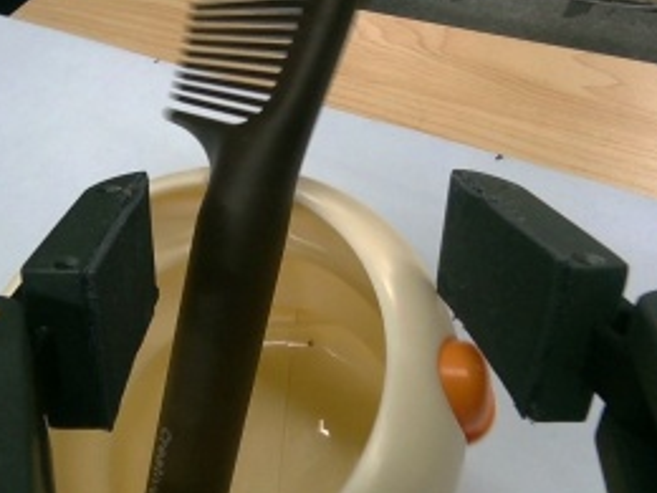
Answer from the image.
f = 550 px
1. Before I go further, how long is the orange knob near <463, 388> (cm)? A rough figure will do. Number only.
2
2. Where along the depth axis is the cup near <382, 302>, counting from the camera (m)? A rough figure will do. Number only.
0.10
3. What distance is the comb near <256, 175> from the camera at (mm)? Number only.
88
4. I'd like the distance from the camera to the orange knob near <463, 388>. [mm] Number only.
94
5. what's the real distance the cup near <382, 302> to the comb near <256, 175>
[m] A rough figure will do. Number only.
0.03
